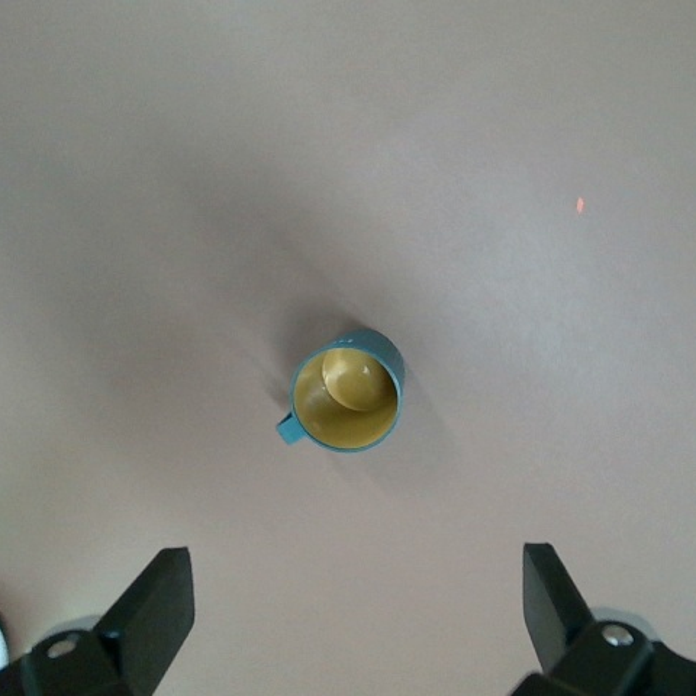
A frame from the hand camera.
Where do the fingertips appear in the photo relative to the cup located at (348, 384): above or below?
Below.
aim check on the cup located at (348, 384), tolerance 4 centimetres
Yes.
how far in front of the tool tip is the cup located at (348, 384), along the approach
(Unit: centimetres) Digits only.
32.4
